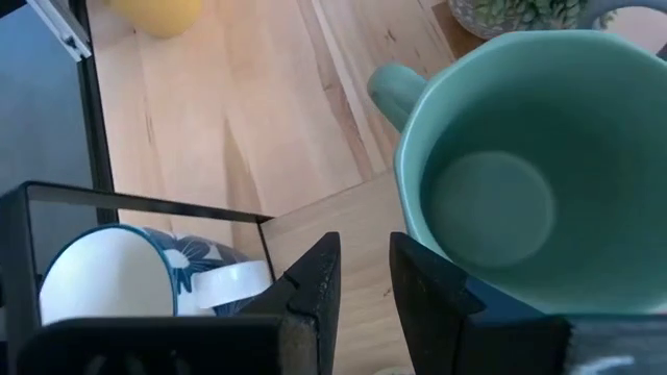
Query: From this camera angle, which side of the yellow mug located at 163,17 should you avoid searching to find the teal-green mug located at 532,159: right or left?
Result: left
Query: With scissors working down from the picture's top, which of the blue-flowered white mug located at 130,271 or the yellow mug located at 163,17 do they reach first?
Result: the yellow mug
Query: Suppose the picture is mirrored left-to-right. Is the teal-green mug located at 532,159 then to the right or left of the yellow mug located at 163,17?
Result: left
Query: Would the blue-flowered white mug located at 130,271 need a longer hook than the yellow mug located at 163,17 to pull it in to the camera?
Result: no
